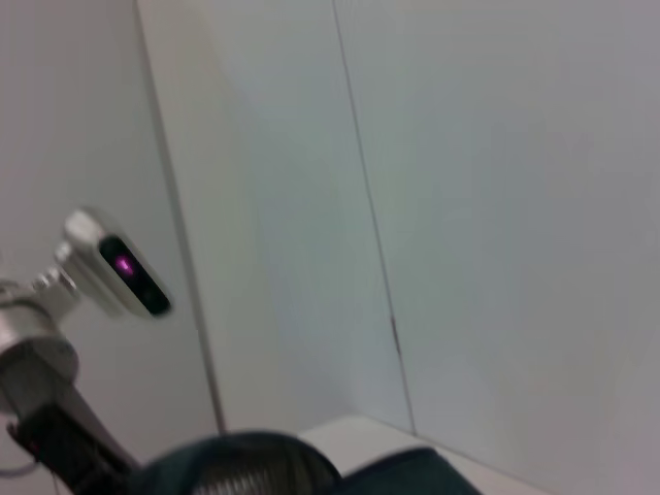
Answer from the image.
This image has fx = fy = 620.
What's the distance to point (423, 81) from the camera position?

About 0.59 meters

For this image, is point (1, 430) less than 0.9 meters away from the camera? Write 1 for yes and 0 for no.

0

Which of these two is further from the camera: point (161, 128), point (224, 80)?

Point (161, 128)

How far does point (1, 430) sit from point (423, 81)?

About 1.22 meters

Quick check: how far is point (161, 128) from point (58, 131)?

About 0.21 meters

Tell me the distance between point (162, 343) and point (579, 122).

About 1.17 meters

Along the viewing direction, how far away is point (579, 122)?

About 0.46 meters

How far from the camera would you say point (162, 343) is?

About 1.43 meters

